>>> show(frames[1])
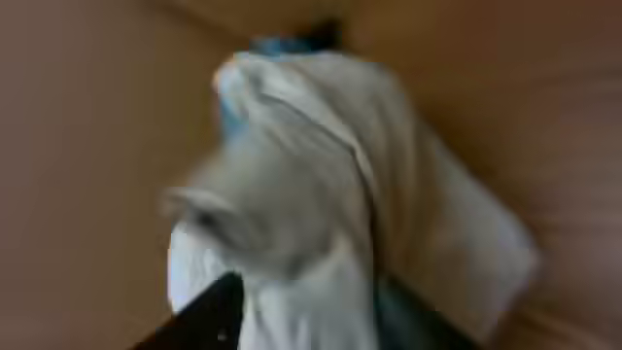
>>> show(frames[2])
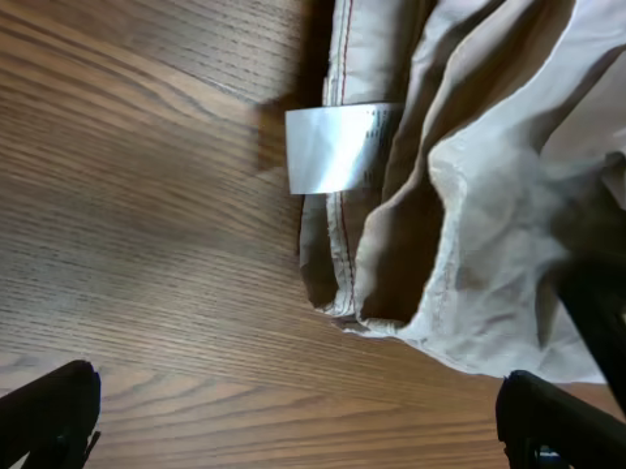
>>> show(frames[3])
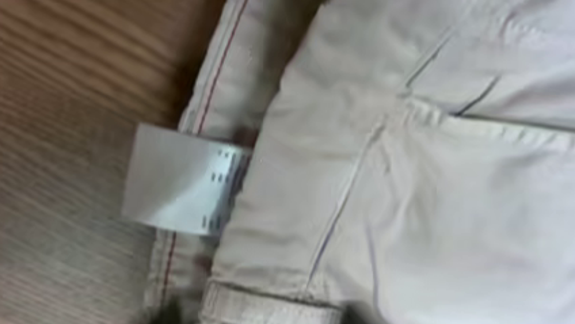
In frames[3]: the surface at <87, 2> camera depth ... 7.3 inches
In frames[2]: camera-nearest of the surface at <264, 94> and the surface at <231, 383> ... The surface at <264, 94>
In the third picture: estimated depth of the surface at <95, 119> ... 7.8 inches
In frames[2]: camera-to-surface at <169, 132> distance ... 8.0 inches
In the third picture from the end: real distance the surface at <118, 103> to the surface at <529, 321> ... 28.8 inches
